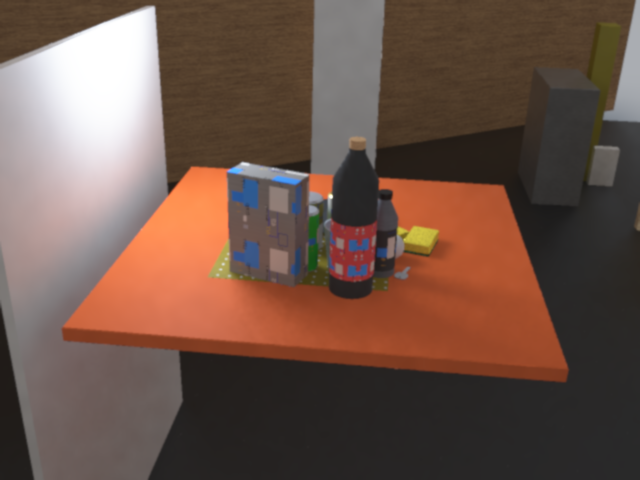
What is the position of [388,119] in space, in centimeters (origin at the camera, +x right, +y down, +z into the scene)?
(47.6, -83.8, 498.0)

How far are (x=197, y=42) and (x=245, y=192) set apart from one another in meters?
2.932

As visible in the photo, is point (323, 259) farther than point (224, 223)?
No

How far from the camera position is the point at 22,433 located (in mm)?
2284

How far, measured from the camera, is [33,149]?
130.1 centimetres

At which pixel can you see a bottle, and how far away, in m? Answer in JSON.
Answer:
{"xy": [385, 235], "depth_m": 1.440}

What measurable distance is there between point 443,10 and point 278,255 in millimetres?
3897

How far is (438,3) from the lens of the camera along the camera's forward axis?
15.804 feet

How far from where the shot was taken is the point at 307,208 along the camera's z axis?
55.78 inches

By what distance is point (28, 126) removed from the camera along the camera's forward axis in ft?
4.190

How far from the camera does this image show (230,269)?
1.487 metres

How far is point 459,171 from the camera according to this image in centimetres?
464.0

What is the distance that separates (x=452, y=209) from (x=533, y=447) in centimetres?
93.5

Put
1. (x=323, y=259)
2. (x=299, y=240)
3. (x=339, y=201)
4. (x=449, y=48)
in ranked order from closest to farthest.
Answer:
1. (x=339, y=201)
2. (x=299, y=240)
3. (x=323, y=259)
4. (x=449, y=48)

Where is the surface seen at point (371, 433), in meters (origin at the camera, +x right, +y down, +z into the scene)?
(0.167, 0.628, 2.326)

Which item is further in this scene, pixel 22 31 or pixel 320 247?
pixel 22 31

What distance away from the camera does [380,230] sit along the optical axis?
1437 millimetres

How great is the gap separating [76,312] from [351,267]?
52.1cm
